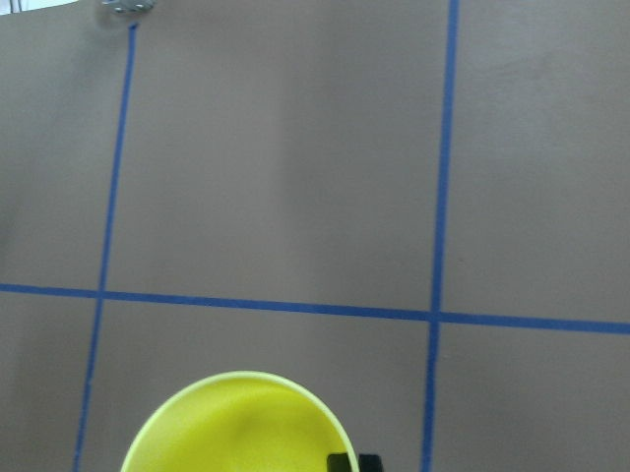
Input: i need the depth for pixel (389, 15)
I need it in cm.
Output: 47.3 centimeters
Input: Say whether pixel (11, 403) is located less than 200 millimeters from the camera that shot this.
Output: No
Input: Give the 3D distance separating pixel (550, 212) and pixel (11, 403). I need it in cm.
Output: 58.9 centimeters
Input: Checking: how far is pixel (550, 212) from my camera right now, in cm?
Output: 41.5 centimeters
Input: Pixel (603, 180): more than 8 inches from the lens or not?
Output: Yes
